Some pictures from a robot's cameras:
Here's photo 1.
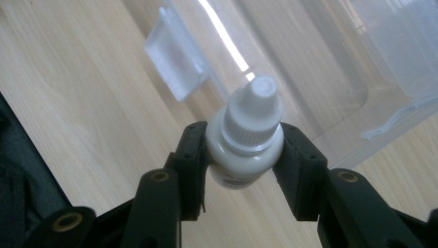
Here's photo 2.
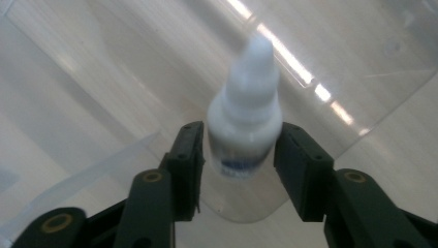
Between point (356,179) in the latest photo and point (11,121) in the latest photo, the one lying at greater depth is point (11,121) in the latest photo.
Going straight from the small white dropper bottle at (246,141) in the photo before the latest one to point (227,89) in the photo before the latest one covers 20.8 cm.
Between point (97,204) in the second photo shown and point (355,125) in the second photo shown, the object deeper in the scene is point (97,204) in the second photo shown.
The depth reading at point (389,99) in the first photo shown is 29.3 cm.
